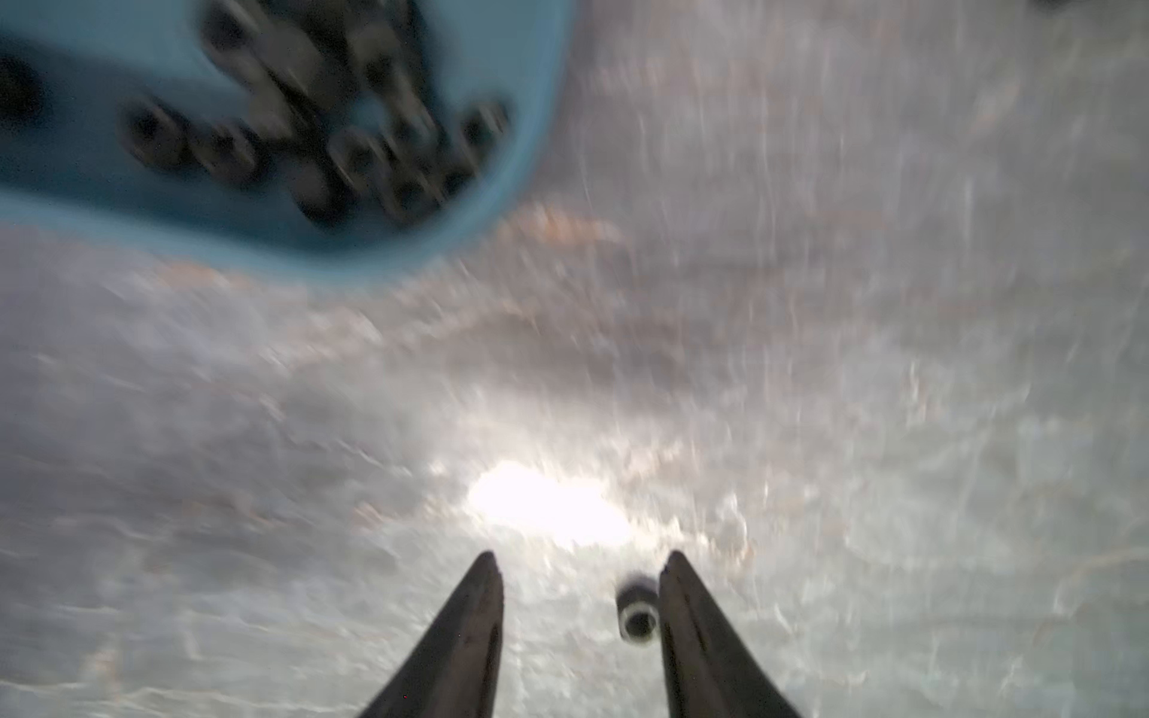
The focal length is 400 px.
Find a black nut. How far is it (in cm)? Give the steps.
Location: (153, 128)
Edge pixels: (137, 160), (170, 108)
Span in pixels = √((170 - 137)² + (160 - 108)²) = 62 px
Real span ≈ 2.0 cm
Depth = focal length · real span / span in pixels = 400 · 2.0 / 62 = 12.9 cm
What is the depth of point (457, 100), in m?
0.139
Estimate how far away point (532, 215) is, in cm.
14.7
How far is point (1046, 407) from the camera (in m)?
0.162
